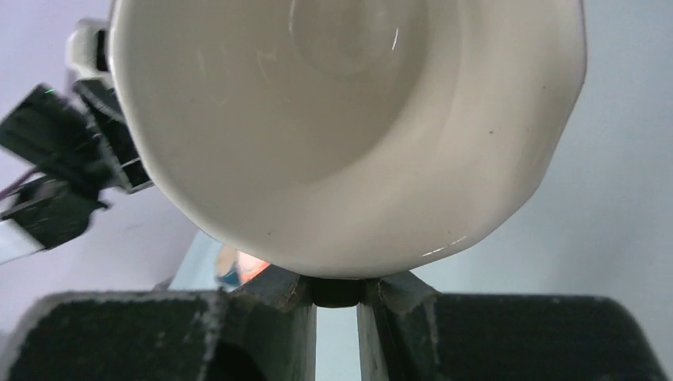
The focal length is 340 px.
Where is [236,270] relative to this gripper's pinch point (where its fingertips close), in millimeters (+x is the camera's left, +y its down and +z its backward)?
(160, 106, -386)

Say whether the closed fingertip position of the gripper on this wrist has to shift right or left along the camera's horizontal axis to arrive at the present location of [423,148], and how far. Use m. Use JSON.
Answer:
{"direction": "right", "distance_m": 0.026}

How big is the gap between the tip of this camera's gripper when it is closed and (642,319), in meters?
0.262

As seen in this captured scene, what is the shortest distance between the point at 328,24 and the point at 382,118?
3.9cm

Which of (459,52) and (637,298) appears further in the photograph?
(637,298)

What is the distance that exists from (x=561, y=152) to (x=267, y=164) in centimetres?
34.2

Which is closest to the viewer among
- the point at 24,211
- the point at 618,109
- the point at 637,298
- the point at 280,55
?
the point at 280,55

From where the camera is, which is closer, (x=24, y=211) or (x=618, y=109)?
(x=618, y=109)

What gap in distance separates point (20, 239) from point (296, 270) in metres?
0.428

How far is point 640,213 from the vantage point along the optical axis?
0.279 meters

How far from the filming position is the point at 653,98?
1.002 feet

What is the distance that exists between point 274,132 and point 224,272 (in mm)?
494

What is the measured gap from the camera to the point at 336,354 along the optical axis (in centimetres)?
42.0

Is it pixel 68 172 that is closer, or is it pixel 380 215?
pixel 380 215

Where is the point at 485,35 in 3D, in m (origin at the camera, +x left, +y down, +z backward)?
(-0.039, -0.041, -0.090)

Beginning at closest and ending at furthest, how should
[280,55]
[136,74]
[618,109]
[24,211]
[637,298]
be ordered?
1. [136,74]
2. [280,55]
3. [637,298]
4. [618,109]
5. [24,211]

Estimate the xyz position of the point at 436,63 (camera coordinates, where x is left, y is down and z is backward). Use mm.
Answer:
(-30, -40, -106)

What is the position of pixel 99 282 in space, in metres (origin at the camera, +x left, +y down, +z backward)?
(0.555, 0.209, -0.782)

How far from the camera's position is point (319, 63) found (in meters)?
0.121

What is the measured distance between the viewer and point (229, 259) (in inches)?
21.84

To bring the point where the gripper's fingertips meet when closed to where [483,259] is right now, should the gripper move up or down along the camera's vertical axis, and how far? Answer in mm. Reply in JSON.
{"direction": "down", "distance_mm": 52}

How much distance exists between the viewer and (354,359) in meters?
0.401

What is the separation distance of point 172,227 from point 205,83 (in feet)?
2.802

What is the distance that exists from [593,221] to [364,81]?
28.6cm

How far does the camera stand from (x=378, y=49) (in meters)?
0.119

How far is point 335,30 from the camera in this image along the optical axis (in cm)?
11.9

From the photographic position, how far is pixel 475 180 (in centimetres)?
8.9
